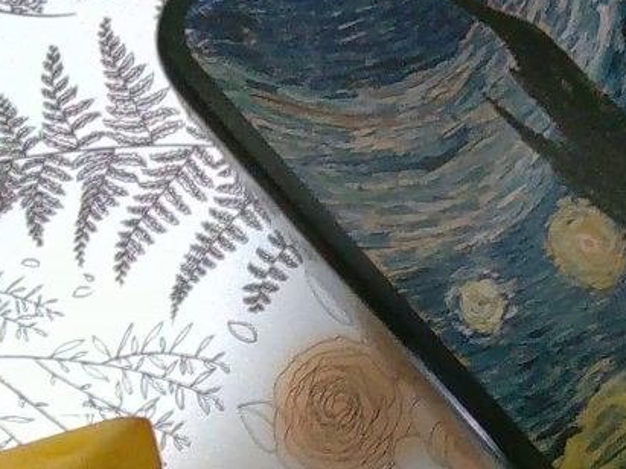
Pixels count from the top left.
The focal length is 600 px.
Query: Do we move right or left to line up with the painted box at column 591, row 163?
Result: Right.
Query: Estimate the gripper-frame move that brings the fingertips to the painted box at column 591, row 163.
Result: 0.032 meters right / 0.037 meters up / 0.028 meters forward.
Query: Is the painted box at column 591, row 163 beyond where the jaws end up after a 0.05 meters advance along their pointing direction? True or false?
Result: False.
